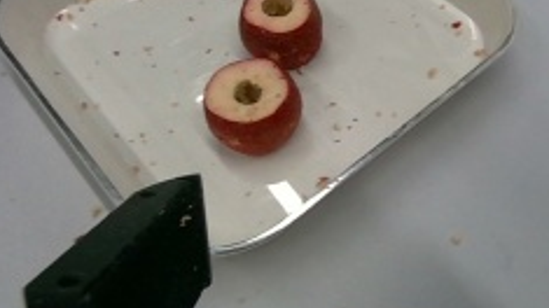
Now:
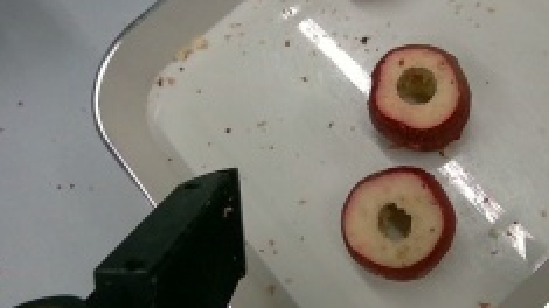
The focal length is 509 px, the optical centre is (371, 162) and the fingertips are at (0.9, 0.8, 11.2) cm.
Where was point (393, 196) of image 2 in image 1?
[249, 74]
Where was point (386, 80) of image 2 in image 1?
[254, 0]
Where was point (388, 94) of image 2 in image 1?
[254, 9]
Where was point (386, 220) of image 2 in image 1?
[242, 95]
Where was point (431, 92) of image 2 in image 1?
[288, 9]
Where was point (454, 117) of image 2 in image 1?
[306, 27]
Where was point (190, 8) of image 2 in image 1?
out of view
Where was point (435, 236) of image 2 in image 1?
[280, 100]
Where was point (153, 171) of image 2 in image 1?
[40, 80]
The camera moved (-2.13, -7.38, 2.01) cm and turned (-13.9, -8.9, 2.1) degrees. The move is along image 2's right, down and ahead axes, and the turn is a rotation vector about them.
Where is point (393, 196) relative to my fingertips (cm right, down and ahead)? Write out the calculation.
Match in image 1: (249, 74)
Lens distortion: small
Without the rotation = (249, 74) rotated by (13.9, 8.9, -2.1) degrees = (319, -54)
Disparity in y = -54 - 196 = -250 px
Pixels from centre = -54 - 162 = -216 px
Depth = (focal length * move down - pixels from centre * move ahead) / disparity = (509 * (-7.38) - (-216) * 2.01) / (-250) = (-3756.42 - (-434.16)) / (-250) = -3322.26 / (-250) = 13.3 cm
Right of the camera = (x - centre x) * depth / focal length = (393 - 371) * 13.3 / 509 = 0.6 cm
Down from the camera = (y - centre y) * depth / focal length = (196 - 162) * 13.3 / 509 = 0.9 cm
Offset = (right, down, depth) - fingertips = (0.6, 0.9, 13.3) - (0.9, 0.8, 11.2) = (-0.3, 0.1, 2.1) cm
Between the fingers? no
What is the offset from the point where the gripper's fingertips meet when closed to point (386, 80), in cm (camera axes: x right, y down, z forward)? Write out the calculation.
Match in image 1: (254, 0)
Lens distortion: small
Without the rotation = (254, 0) rotated by (13.9, 8.9, -2.1) degrees = (318, -141)
Disparity in y = -141 - 80 = -221 px
Pixels from centre = -141 - 162 = -303 px
Depth = (focal length * move down - pixels from centre * move ahead) / disparity = (509 * (-7.38) - (-303) * 2.01) / (-221) = (-3756.42 - (-609.03)) / (-221) = -3147.39 / (-221) = 14.2 cm
Right of the camera = (x - centre x) * depth / focal length = (386 - 371) * 14.2 / 509 = 0.4 cm
Down from the camera = (y - centre y) * depth / focal length = (80 - 162) * 14.2 / 509 = -2.3 cm
Offset = (right, down, depth) - fingertips = (0.4, -2.3, 14.2) - (0.9, 0.8, 11.2) = (-0.5, -3.1, 3.0) cm
Between the fingers? no
